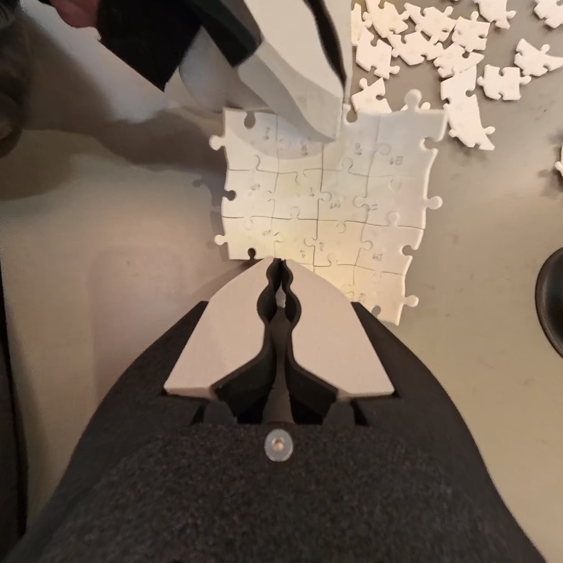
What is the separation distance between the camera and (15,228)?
0.139m

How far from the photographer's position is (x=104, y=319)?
0.135 metres

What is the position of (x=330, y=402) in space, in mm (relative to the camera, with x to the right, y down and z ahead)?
(14, 34, 65)

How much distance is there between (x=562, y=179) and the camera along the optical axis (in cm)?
17.4

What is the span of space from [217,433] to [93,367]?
0.122 metres

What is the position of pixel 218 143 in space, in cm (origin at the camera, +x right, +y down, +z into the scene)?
(-2.8, -6.2, 10.6)

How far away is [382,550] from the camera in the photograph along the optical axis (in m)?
0.037

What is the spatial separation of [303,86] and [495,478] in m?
0.224

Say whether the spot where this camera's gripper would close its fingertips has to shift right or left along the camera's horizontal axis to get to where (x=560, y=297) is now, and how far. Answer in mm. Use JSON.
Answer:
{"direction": "right", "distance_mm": 177}

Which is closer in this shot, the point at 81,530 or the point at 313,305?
the point at 81,530

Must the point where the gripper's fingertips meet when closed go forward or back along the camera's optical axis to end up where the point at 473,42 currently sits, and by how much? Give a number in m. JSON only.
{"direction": "forward", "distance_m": 0.041}

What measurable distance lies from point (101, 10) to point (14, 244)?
13.8 cm

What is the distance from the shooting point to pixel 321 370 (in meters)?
0.069

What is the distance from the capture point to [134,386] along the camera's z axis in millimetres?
64

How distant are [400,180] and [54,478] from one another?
230 mm

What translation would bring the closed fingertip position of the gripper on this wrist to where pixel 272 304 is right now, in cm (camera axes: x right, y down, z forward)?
(-0.3, 2.1, -3.7)

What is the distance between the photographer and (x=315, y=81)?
3.28 inches

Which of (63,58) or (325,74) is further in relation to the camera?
(63,58)

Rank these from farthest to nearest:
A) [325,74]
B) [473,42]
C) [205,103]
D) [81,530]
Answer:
1. [473,42]
2. [205,103]
3. [325,74]
4. [81,530]

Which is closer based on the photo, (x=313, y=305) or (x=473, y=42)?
(x=313, y=305)

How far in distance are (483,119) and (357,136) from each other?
14.2 centimetres

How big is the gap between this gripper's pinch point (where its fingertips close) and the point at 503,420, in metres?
0.166

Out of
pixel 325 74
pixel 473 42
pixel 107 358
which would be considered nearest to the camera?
pixel 325 74

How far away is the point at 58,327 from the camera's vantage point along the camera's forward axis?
0.133 m

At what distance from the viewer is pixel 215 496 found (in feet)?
0.138

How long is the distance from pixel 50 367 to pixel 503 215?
299 mm

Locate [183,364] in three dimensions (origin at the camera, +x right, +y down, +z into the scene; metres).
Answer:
(-0.029, 0.024, 0.069)
